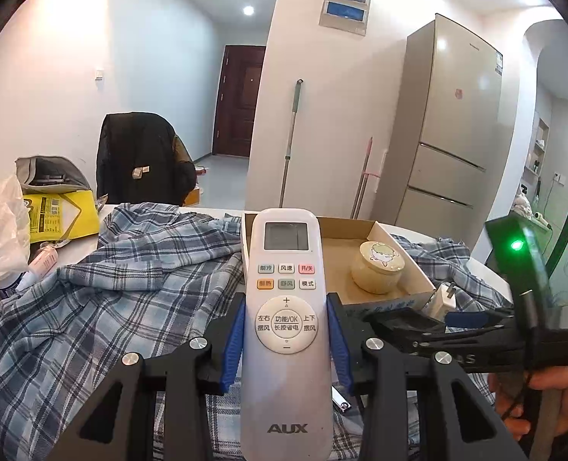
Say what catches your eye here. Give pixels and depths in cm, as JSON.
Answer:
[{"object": "blue-and-white plaid cloth", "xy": [94, 304], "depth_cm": 19.1}]

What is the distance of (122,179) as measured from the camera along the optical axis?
1114 mm

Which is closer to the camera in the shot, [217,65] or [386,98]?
[386,98]

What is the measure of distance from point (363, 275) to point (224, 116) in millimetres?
4274

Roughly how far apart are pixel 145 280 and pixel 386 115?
1659 mm

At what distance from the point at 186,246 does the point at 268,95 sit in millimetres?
1411

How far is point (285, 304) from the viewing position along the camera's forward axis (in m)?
0.107

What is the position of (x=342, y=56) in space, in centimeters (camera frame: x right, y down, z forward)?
(38.1, -116.0, 122.0)

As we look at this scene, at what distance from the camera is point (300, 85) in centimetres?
133.4

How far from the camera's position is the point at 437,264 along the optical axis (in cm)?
34.5

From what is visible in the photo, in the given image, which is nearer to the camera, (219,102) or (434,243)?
(434,243)

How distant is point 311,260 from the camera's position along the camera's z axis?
0.124 metres

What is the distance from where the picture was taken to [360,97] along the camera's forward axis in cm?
133.8

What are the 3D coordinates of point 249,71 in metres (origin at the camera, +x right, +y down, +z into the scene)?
(-0.607, -2.789, 3.397)

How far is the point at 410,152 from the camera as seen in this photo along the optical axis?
111.5 cm

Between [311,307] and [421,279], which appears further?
[421,279]

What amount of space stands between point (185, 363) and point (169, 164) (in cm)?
136.9

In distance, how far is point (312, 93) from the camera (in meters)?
1.360
